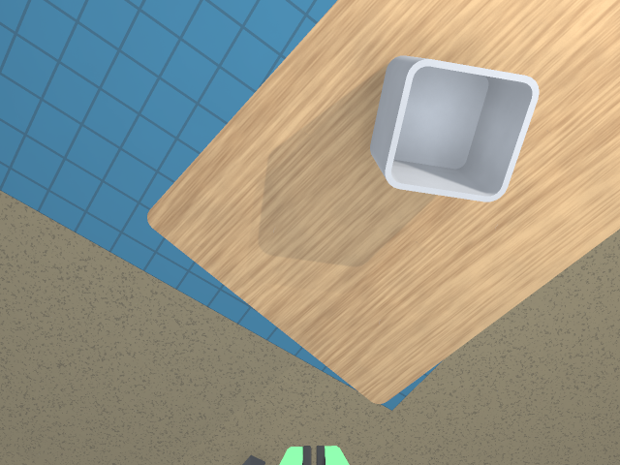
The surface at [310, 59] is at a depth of 0.40 m.
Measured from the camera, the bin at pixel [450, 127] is 0.42 m away.
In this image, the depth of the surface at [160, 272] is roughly 0.48 m.
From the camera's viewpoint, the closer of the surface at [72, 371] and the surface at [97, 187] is the surface at [97, 187].
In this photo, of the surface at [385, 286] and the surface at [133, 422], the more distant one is the surface at [133, 422].
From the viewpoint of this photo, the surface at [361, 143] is 0.43 m away.
